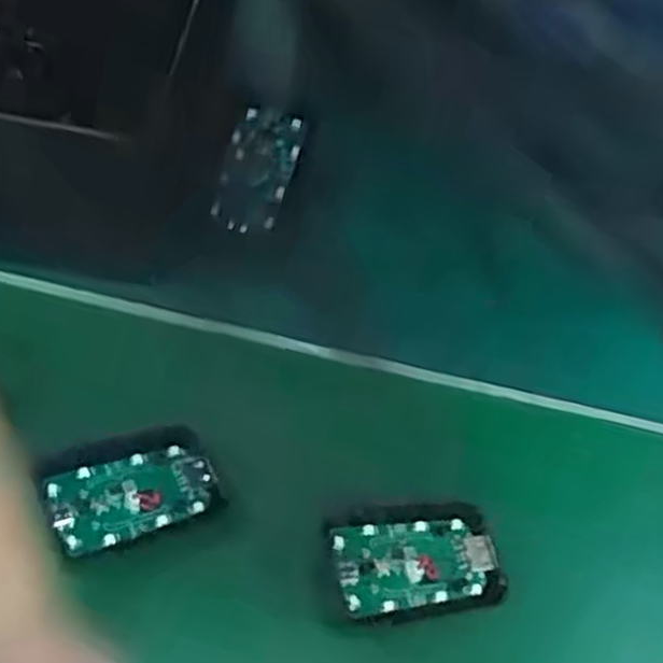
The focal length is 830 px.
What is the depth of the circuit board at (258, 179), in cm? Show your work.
Edge pixels: (277, 108), (238, 237)
Real span ~ 6.1 cm
Span in pixels = sqrt((277 - 238)**2 + (237 - 108)**2) = 135 px
Distance = focal length * real span / span in pixels = 830 * 6.1 / 135 = 37.5 cm
